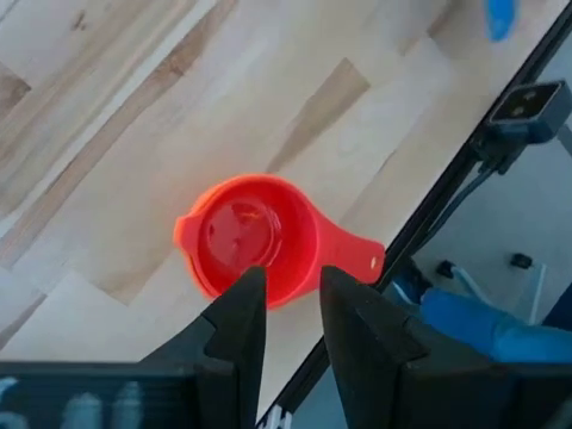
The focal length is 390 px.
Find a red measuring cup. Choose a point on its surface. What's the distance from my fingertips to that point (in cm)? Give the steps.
Where the fingertips would meet: at (298, 285), depth ≈ 11.0 cm
Red measuring cup: at (253, 224), depth ≈ 27.4 cm
Ahead = object depth − fingertip depth = 27.4 − 11.0 = 16.4 cm
Right of the fingertips ≈ -1.7 cm
Down from the fingertips ≈ -1.4 cm
Straight-line distance = √(ahead² + right² + down²) = √(16.4² + (-1.7)² + (-1.4)²) = 16.5 cm
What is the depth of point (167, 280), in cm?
27.2
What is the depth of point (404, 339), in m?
0.066
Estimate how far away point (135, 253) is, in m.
0.263
